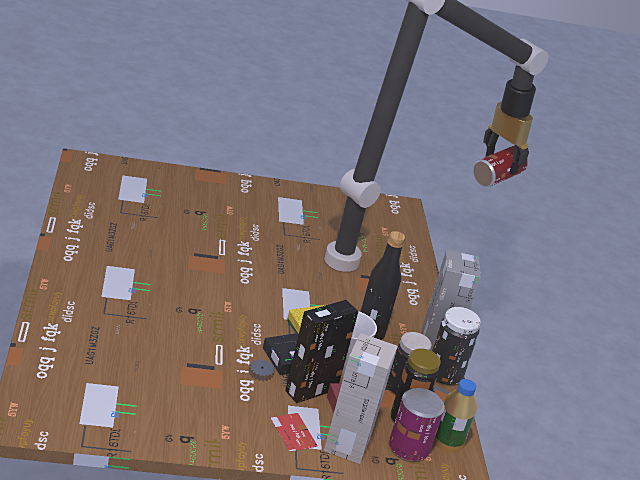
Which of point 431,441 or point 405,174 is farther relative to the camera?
point 405,174

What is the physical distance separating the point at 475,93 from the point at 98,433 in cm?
392.7

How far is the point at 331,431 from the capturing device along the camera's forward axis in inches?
76.35

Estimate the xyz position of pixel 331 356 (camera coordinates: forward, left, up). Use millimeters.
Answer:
(2037, -20, -207)

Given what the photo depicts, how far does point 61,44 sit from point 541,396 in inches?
106.51

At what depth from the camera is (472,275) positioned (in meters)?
2.15

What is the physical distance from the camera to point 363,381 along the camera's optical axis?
1.87 meters

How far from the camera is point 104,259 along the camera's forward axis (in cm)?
230.3

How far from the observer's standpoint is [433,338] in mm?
2237

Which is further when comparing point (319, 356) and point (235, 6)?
point (235, 6)

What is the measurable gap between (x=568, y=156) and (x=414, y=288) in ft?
9.51

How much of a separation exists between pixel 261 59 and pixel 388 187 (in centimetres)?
114.1

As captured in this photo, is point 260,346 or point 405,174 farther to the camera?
point 405,174

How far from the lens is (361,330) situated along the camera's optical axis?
2.16 m

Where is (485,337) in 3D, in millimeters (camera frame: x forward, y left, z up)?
(3864, -558, -328)

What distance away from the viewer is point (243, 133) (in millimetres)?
4726

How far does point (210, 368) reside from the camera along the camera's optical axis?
208.9cm
